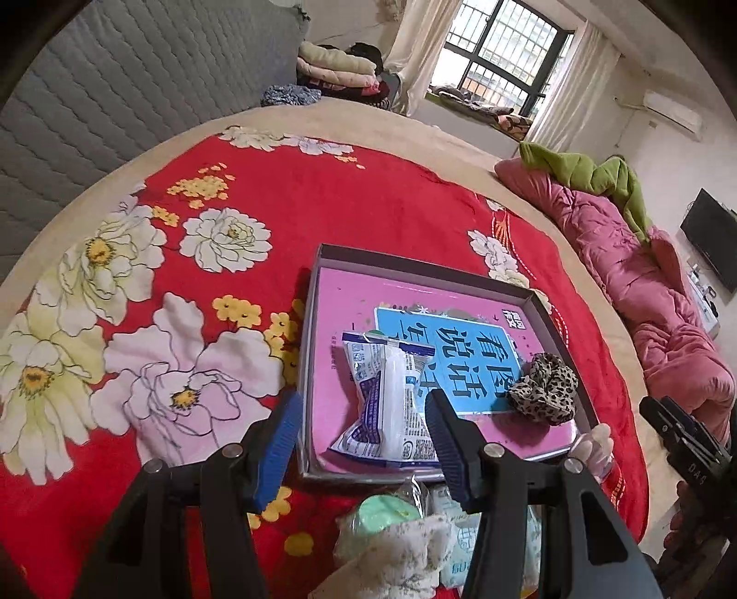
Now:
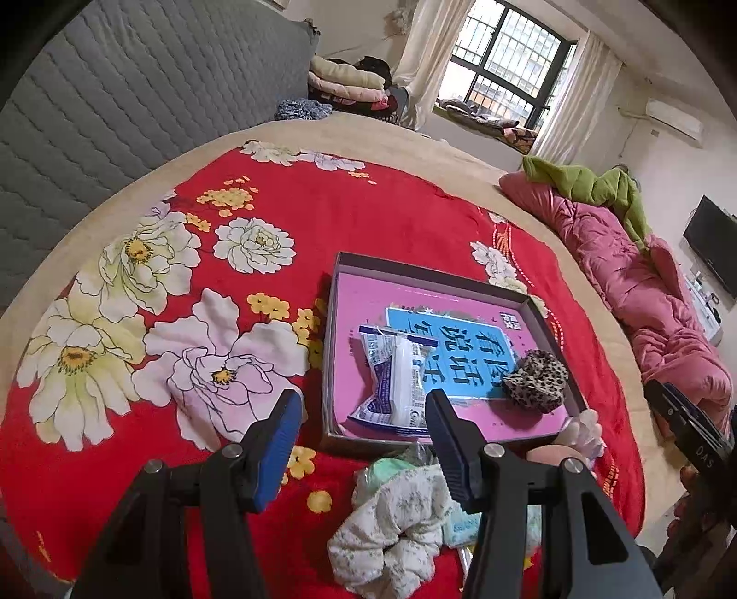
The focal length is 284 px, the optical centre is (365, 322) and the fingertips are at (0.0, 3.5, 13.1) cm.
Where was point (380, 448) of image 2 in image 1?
[367, 486]
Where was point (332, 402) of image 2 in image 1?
[311, 428]
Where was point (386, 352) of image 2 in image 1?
[374, 366]
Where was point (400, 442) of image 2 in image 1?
[392, 478]
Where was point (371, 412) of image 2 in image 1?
[356, 441]
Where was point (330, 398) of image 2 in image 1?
[307, 424]
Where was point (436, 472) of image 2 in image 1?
[433, 525]
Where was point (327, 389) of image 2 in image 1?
[305, 412]
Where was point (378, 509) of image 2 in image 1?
[364, 568]
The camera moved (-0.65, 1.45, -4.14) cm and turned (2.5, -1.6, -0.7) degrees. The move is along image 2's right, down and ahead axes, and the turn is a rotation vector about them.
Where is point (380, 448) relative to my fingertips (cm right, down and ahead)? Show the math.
Same point in image 1: (367, 486)
Lens distortion: too large to triangulate
Depth by eye ≈ 18.2 cm
Right of the camera ≈ 1.1 cm
Down from the camera ≈ 8.7 cm
Offset = (right, down, depth) - fingertips = (1.1, 8.7, 18.2) - (0.0, 3.5, 13.1) = (1.1, 5.2, 5.1) cm
Between the fingers? no
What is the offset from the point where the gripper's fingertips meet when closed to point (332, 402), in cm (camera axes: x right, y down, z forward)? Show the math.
Same point in image 1: (311, 428)
Lens distortion: too large to triangulate
Depth by eye ≈ 20.7 cm
Right of the camera ≈ -2.5 cm
Down from the camera ≈ 6.0 cm
Offset = (right, down, depth) - fingertips = (-2.5, 6.0, 20.7) - (0.0, 3.5, 13.1) = (-2.5, 2.5, 7.6) cm
Between the fingers? no
